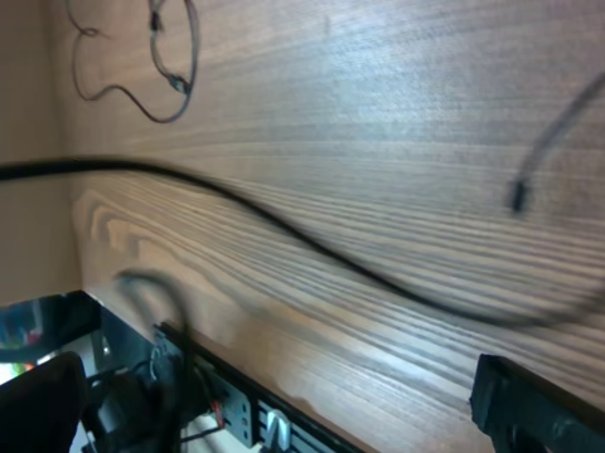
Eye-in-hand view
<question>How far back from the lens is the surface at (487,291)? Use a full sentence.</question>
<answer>Looking through the camera, the surface at (487,291) is about 26.2 cm away.</answer>
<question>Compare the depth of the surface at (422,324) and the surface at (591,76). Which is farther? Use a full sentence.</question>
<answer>Between the surface at (422,324) and the surface at (591,76), the one lying at greater depth is the surface at (422,324).</answer>
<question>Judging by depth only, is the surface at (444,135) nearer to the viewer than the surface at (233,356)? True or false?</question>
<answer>True.</answer>
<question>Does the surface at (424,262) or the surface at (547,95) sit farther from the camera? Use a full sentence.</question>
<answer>Between the surface at (547,95) and the surface at (424,262), the one that lies farther from the camera is the surface at (424,262).</answer>
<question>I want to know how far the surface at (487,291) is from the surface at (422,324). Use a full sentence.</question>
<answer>The segment joining the surface at (487,291) and the surface at (422,324) has a length of 5.6 cm.</answer>
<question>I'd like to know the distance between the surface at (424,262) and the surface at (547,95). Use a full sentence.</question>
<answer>From the surface at (424,262) to the surface at (547,95) it is 12.6 cm.</answer>
